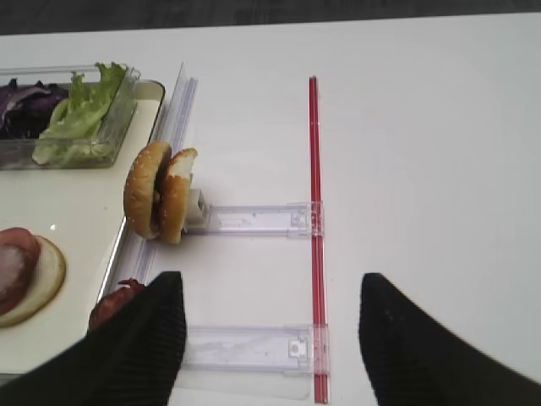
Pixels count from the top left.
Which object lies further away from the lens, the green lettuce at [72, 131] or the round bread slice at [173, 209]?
The green lettuce, I'd say.
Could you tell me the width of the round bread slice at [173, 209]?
Just about 2.3 cm.
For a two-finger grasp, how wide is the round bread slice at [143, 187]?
It measures about 2.9 cm.
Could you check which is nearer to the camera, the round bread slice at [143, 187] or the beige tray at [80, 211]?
The round bread slice is in front.
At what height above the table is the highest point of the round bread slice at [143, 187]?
It reaches 8.9 cm.
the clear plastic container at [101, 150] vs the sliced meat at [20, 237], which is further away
It would be the clear plastic container.
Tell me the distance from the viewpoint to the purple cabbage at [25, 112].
Roughly 47.8 cm from the viewpoint.
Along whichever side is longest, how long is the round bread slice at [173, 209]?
Roughly 8.5 cm.
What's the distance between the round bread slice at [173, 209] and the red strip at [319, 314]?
Somewhere around 15.1 cm.
